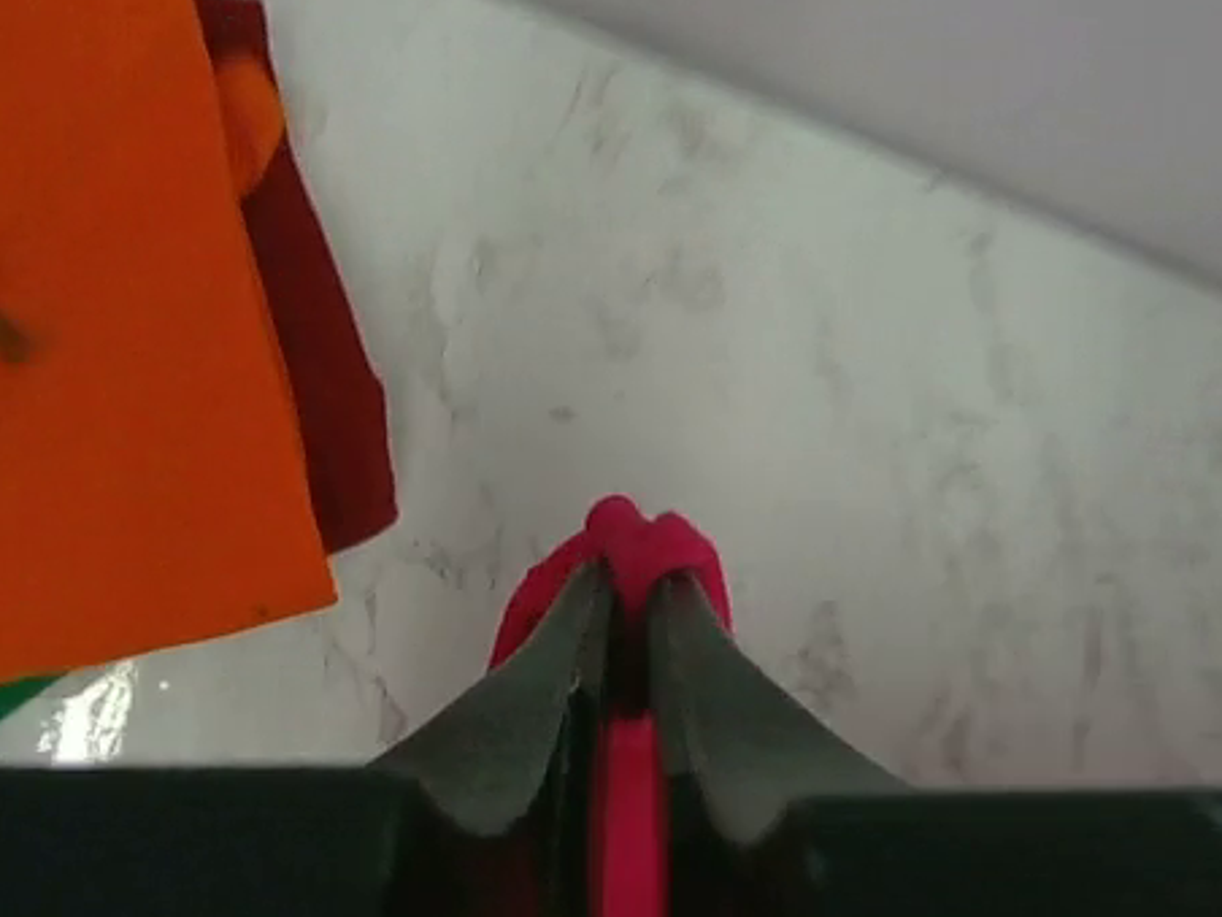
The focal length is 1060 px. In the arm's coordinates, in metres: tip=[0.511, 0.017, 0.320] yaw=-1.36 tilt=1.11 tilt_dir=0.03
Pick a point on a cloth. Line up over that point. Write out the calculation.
Cloth: at (20, 301)
Where the gripper would land: (385, 640)
Offset right in the picture ≈ -0.117 m
Offset up in the picture ≈ 0.088 m
Picture right, in the arm's axes = (cos(yaw), sin(yaw)) = (cos(-1.36), sin(-1.36)) = (0.209, -0.978)
Picture up, in the arm's axes = (-sin(yaw), cos(yaw)) = (0.978, 0.209)
Move = offset right · picture right + offset up · picture up = -0.117 · (0.209, -0.978) + 0.088 · (0.978, 0.209) = (0.062, 0.133) m
New position = tip + move = (0.511, 0.017) + (0.062, 0.133) = (0.573, 0.150) m
Length of the move = √(0.062² + 0.133²) = 0.147 m
Lined up to begin with (within 0.02 m)? 0.147 ≥ 0.02, so no
